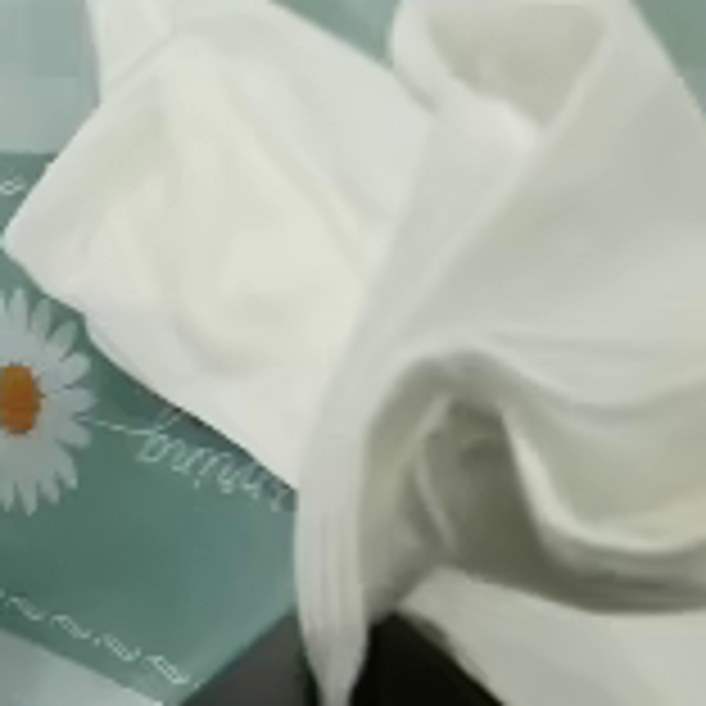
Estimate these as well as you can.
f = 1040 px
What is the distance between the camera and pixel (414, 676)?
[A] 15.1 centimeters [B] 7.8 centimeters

A

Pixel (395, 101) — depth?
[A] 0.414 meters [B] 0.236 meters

A

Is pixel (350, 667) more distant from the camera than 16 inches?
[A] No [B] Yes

A

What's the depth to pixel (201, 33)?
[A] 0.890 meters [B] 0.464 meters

B

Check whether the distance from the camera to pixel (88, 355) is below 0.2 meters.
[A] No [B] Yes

A

